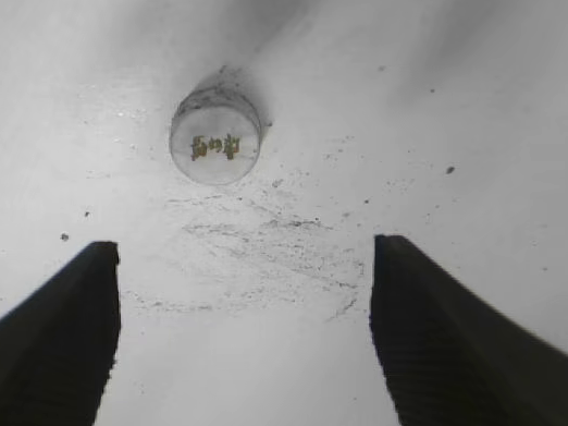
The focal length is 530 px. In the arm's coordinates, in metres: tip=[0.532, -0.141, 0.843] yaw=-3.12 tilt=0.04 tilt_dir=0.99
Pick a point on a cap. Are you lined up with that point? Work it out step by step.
Cap: pixel (215, 137)
Spot straight below the gripper: (249, 168)
Gap right in the image ≈ -0.011 m
Gap up in the image ≈ 0.011 m
Image right, in the arm's axes = (cos(yaw), sin(yaw)) = (cos(-3.12), sin(-3.12)) = (-1.000, -0.022)
Image up, in the arm's axes = (-sin(yaw), cos(yaw)) = (0.022, -1.000)
Move = gap right × image right + gap up × image up = -0.011 × (-1.000, -0.022) + 0.011 × (0.022, -1.000) = (0.011, -0.011) m
New position = tip + move = (0.532, -0.141) + (0.011, -0.011) = (0.543, -0.152) m
Distance to move = √(0.011² + (-0.011)²) = 0.016 m
Lined up (within 0.02 m)? 0.016 < 0.02, so yes
